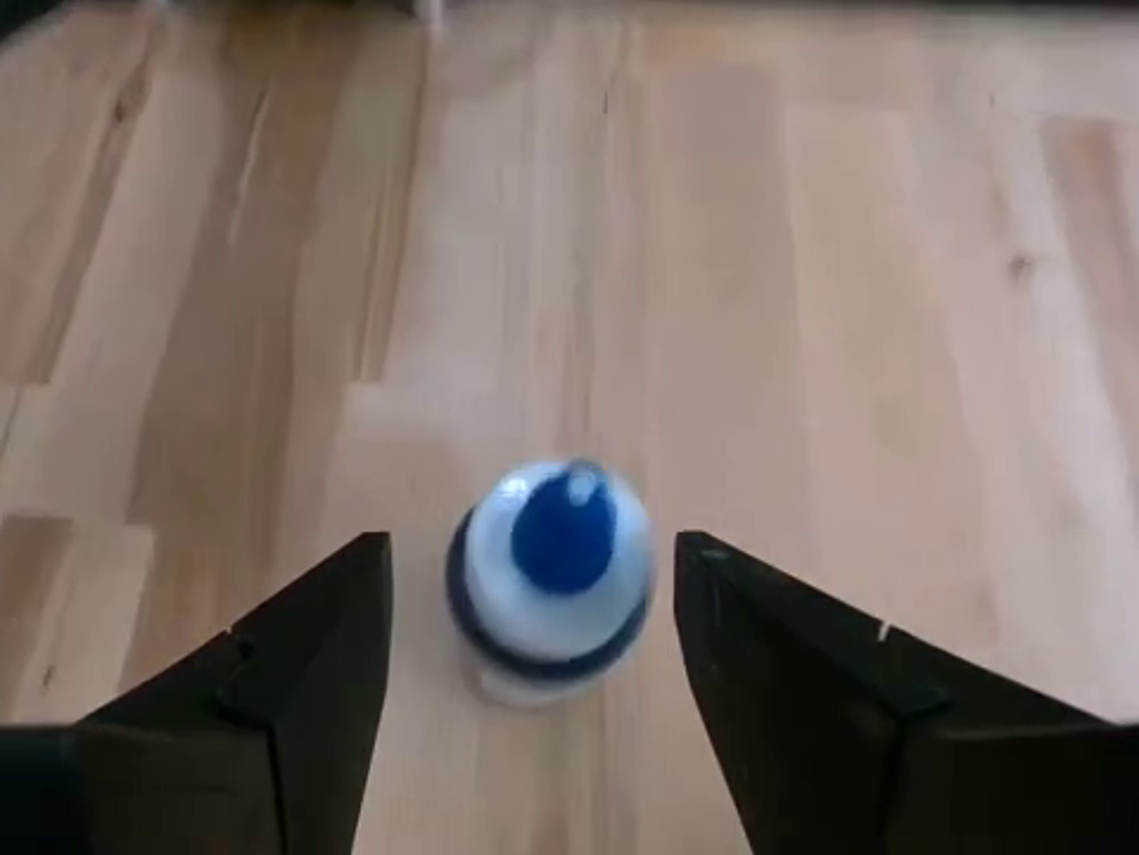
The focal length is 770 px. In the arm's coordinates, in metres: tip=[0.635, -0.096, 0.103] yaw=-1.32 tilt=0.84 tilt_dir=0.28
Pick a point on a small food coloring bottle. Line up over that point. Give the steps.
Small food coloring bottle: pixel (556, 585)
Spot straight below the gripper: (542, 560)
Gap right in the picture ≈ 0.002 m
Gap up in the picture ≈ -0.005 m
Picture right, in the arm's axes = (cos(yaw), sin(yaw)) = (cos(-1.32), sin(-1.32)) = (0.248, -0.969)
Picture up, in the arm's axes = (-sin(yaw), cos(yaw)) = (0.969, 0.248)
Move = gap right * picture right + gap up * picture up = 0.002 * (0.248, -0.969) + (-0.005) * (0.969, 0.248) = (-0.004, -0.003) m
New position = tip + move = (0.635, -0.096) + (-0.004, -0.003) = (0.631, -0.099) m
Distance to move = sqrt((-0.004)^2 + (-0.003)^2) = 0.005 m
Lined up before moving (within 0.02 m)? 0.005 < 0.02, so yes
